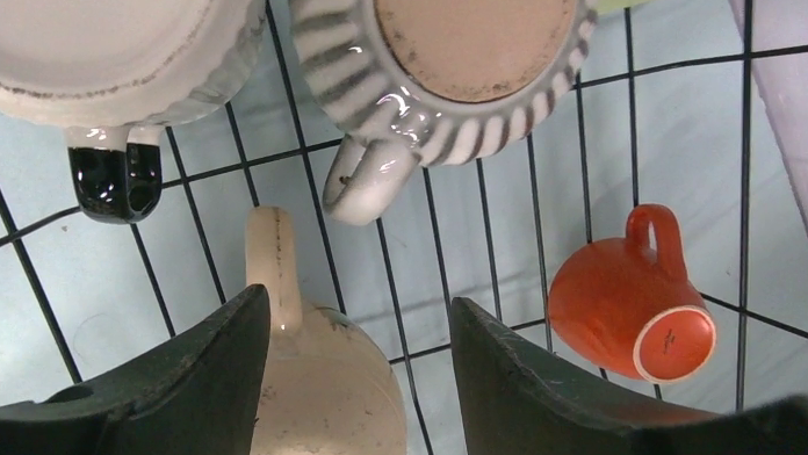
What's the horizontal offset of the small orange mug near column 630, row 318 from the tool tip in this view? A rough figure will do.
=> Right by 12 cm
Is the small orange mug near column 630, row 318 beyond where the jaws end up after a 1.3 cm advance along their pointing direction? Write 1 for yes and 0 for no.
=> 1
